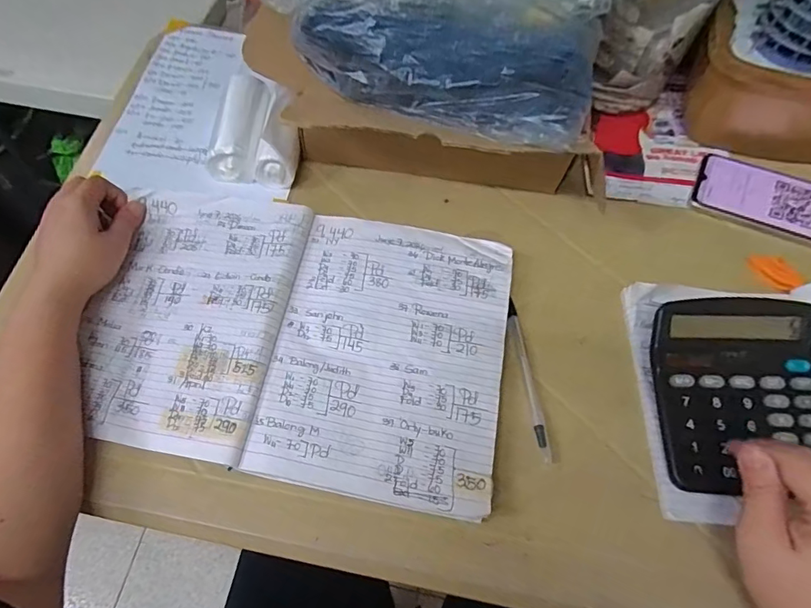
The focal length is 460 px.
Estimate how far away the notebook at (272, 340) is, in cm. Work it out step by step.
Edges: (82, 321), (499, 398)
Actual size ≈ 35.9 cm
Size in pixels = √((499 - 82)² + (398 - 321)²) = 424 px
Depth = focal length × actual size / size in pixels = 460 × 35.9 / 424 = 38.9 cm
